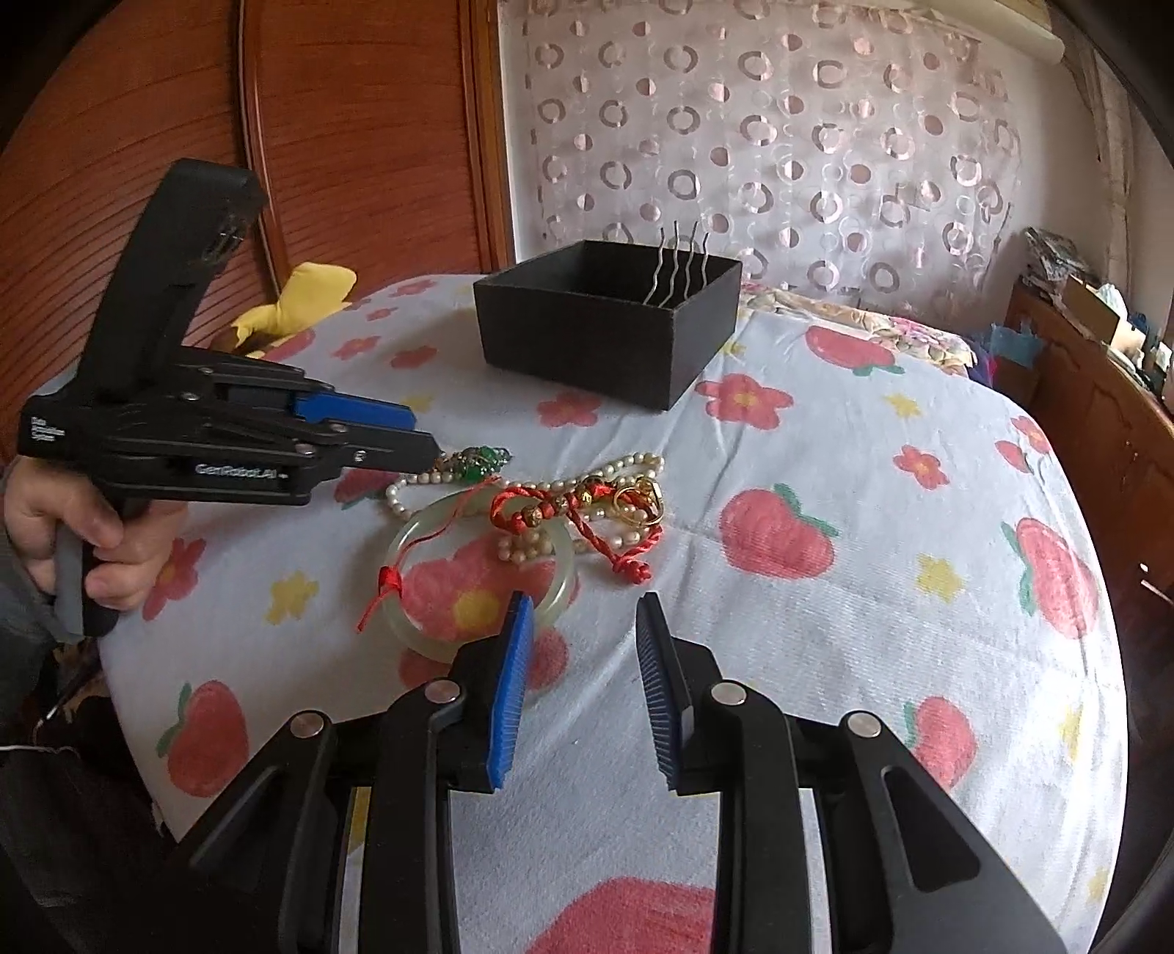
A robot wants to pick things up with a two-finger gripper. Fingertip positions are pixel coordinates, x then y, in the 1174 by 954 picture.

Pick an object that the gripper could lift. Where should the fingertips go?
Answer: [[338, 585], [451, 578]]

